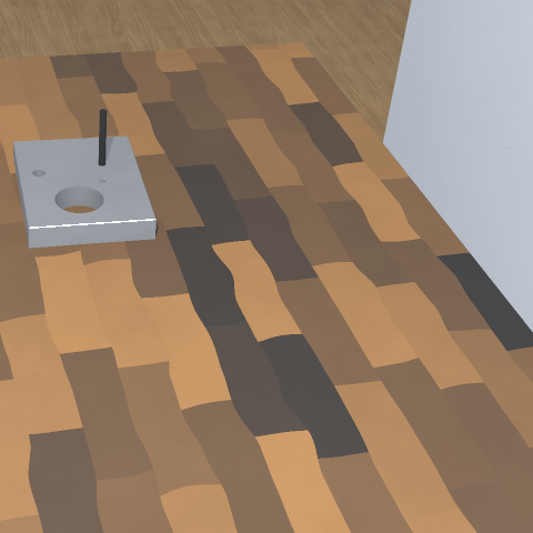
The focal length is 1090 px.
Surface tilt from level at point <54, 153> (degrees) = 0
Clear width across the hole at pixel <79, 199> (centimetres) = 3.2
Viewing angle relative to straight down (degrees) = 54
